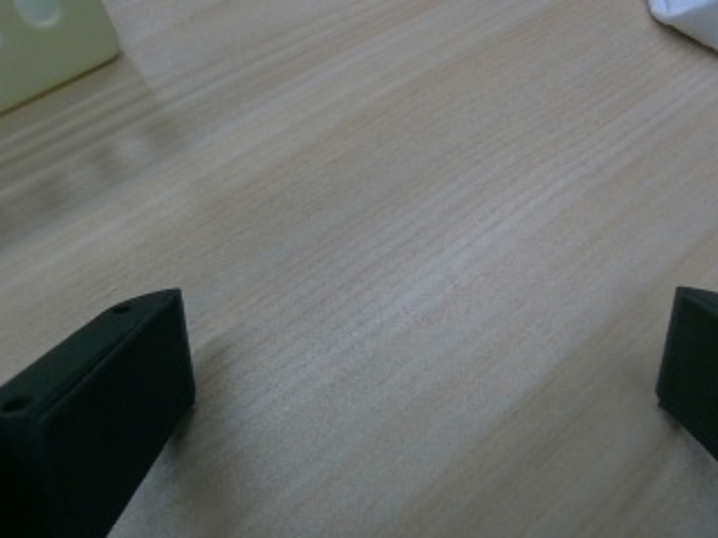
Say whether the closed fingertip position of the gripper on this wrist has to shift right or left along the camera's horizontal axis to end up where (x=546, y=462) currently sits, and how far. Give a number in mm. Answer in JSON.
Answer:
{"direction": "right", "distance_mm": 20}

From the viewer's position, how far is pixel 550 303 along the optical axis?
0.107 m

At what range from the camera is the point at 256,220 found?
0.121 metres

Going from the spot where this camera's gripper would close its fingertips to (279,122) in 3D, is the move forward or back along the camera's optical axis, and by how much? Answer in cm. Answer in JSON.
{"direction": "forward", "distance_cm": 2.4}

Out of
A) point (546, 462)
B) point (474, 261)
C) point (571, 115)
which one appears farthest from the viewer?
point (571, 115)

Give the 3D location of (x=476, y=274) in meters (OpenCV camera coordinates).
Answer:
(0.027, 0.001, 0.112)

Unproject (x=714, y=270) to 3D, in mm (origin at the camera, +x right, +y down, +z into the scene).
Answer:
(84, 0, 109)

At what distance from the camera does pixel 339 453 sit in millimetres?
95

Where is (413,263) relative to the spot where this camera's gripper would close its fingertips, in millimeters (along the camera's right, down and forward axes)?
(-3, -9, 1)

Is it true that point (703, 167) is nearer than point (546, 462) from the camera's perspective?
No

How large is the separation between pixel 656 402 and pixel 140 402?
3.77 inches

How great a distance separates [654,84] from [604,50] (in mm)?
19

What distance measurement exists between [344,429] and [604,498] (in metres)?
0.051

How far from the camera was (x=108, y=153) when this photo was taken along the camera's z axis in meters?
0.133

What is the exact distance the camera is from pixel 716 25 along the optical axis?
14.5 cm

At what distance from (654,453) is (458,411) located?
3.9 centimetres

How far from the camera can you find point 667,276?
0.358ft

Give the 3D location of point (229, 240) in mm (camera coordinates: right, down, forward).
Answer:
(-31, -7, 119)

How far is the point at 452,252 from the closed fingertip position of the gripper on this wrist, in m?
0.013

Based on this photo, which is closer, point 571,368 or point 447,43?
point 571,368

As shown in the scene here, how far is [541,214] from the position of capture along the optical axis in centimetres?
11.9

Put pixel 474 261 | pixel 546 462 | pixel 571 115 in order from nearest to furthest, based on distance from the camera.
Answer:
pixel 546 462, pixel 474 261, pixel 571 115

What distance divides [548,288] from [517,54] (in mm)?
79

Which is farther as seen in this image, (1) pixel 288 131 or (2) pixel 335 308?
(1) pixel 288 131

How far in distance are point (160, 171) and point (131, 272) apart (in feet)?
0.097

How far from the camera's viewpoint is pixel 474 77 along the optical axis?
0.466 feet

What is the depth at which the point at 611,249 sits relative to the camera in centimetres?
11.3
